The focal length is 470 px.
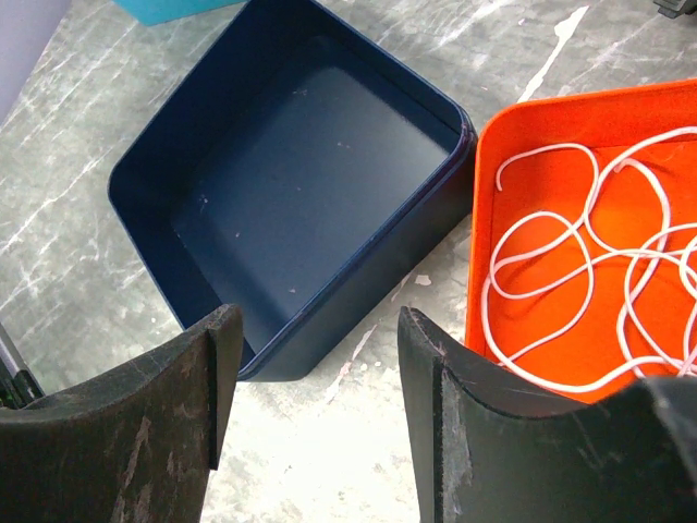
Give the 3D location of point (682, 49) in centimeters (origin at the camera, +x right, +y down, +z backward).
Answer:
(16.6, -10.6, -23.7)

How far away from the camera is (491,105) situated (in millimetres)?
273

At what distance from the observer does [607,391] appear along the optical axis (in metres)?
0.22

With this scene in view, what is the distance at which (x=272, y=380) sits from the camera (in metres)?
0.26

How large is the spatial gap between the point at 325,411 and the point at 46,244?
1.068 ft

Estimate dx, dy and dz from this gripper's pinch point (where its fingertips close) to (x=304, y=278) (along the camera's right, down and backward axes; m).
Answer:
(-0.019, -0.007, -0.151)

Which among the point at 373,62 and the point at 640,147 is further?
the point at 373,62

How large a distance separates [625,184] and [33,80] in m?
0.58

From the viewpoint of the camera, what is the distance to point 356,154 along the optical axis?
0.995 feet

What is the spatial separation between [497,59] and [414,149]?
0.231 feet

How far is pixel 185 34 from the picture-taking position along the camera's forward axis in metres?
0.41

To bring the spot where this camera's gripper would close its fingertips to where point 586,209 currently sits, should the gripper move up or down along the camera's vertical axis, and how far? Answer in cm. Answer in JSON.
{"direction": "up", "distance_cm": 4.3}

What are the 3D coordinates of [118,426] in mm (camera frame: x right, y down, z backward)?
(-32, 23, -65)

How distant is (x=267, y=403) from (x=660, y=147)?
0.26m

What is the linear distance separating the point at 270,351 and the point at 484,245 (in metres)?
0.12

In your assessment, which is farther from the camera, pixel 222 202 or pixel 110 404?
pixel 222 202

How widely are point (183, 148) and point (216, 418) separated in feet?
0.87

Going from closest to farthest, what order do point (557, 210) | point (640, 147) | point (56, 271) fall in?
point (640, 147) → point (557, 210) → point (56, 271)

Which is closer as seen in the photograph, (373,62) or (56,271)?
(373,62)

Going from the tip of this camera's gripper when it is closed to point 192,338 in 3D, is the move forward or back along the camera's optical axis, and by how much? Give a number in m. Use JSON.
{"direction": "back", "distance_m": 0.040}

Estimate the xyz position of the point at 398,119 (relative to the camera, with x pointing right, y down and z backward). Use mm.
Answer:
(31, -89, -296)

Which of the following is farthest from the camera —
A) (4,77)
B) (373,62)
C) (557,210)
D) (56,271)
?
(4,77)

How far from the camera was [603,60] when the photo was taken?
0.25 metres

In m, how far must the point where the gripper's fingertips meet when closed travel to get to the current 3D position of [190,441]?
0.06

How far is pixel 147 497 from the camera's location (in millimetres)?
76

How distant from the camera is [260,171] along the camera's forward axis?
33.5 cm

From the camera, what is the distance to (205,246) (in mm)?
342
